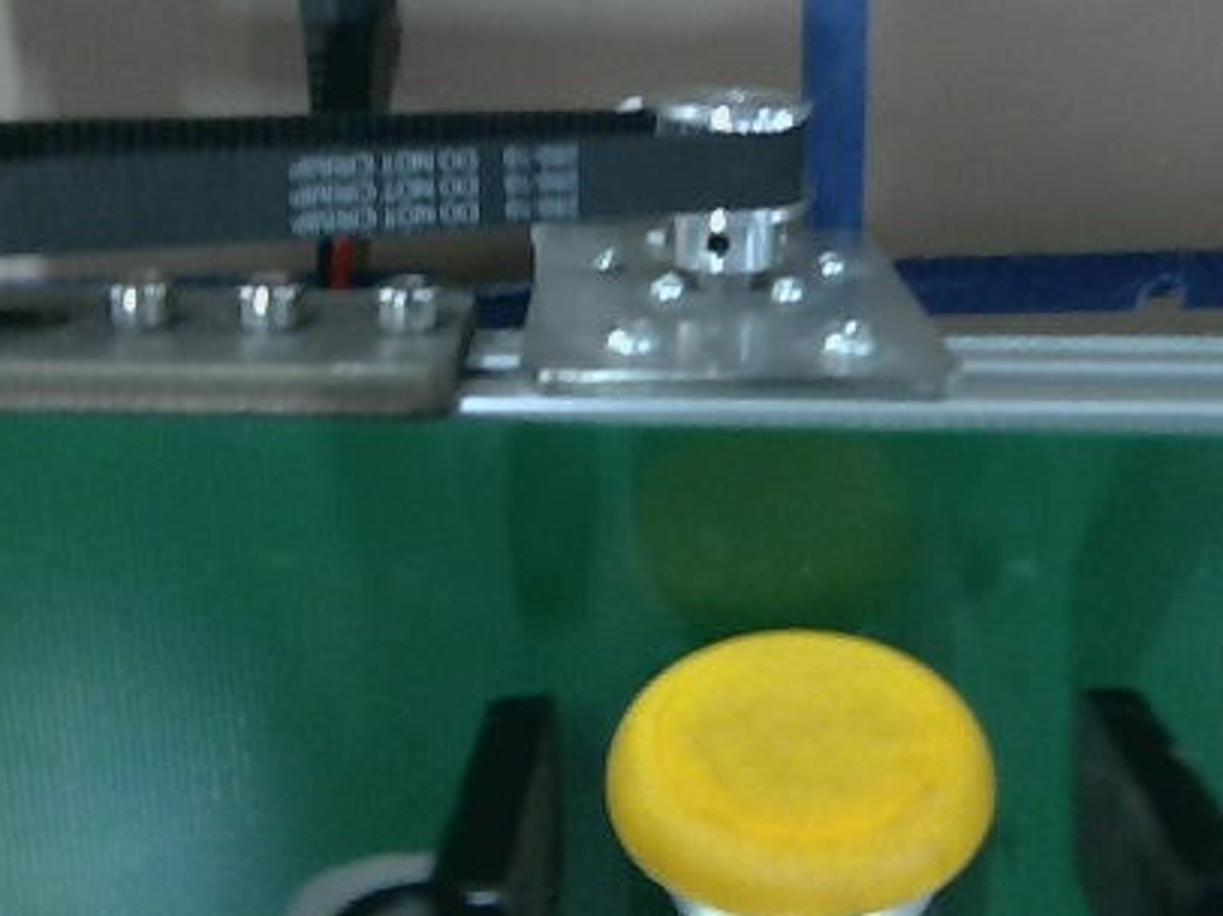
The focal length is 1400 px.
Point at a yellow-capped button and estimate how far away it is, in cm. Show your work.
Position in the image: (796, 772)
Edge pixels: (609, 777), (992, 777)
Size in the image = 992 - 609 = 383 px
Actual size ≈ 3.9 cm
Depth = focal length · actual size / size in the image = 1400 · 3.9 / 383 = 14.3 cm
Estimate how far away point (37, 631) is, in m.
0.151
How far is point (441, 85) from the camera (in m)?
0.210
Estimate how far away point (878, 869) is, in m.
0.132
